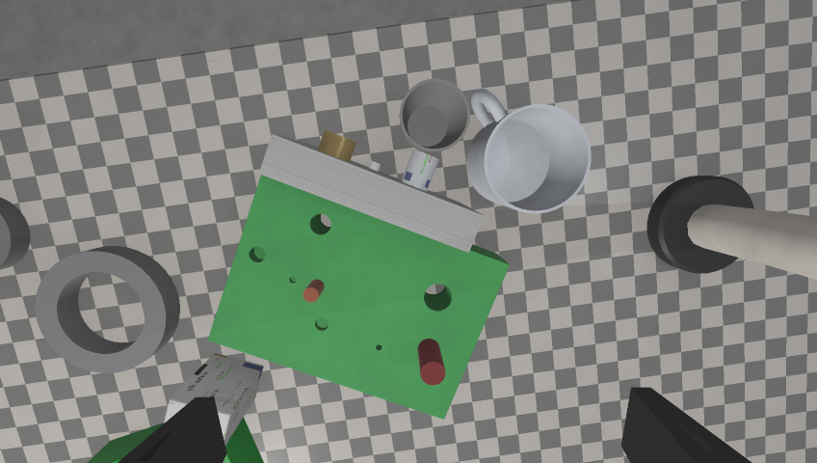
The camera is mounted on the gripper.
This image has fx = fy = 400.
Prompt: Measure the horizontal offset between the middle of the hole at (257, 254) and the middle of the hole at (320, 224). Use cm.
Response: 6 centimetres

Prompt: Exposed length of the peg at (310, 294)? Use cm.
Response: 2 centimetres

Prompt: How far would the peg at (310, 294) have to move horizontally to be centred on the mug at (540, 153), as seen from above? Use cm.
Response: 20 centimetres

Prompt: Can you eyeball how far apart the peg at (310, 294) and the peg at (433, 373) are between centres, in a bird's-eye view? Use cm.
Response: 11 centimetres

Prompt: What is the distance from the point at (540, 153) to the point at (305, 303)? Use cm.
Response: 25 centimetres

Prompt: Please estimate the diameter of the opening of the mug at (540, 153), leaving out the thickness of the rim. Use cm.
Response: 7 centimetres

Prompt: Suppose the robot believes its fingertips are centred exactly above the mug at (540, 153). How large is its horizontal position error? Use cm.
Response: 12 centimetres

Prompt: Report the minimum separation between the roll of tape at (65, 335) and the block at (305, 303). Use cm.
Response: 5 centimetres

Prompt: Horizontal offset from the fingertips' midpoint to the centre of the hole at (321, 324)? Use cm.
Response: 10 centimetres

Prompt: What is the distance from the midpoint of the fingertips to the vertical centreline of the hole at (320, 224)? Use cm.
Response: 7 centimetres

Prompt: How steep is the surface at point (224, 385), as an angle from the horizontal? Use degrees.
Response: 90°

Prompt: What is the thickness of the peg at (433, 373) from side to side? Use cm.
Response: 2 centimetres

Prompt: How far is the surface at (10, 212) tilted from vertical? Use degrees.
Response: 0°

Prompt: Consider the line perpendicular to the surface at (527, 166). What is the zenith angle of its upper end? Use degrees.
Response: 0°

